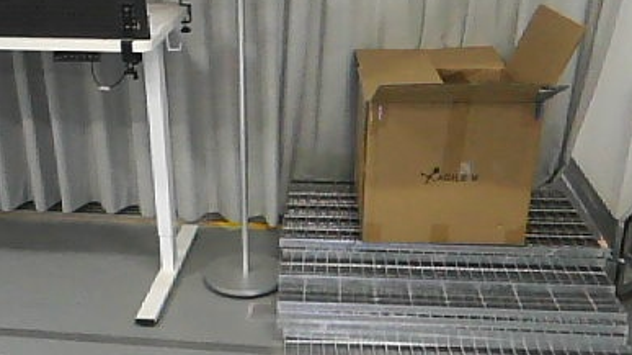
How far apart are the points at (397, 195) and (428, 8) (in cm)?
80.7
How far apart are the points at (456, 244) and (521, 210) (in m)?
0.213
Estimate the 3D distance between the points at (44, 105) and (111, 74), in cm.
35.7
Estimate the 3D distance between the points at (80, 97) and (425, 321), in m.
1.561
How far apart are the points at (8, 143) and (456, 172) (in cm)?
171.7
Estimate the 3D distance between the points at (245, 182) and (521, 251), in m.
0.980
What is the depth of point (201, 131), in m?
3.000
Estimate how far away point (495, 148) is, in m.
2.332
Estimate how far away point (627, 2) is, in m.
2.794
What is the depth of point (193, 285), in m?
2.698
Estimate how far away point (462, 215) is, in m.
2.418
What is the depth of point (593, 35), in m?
2.686
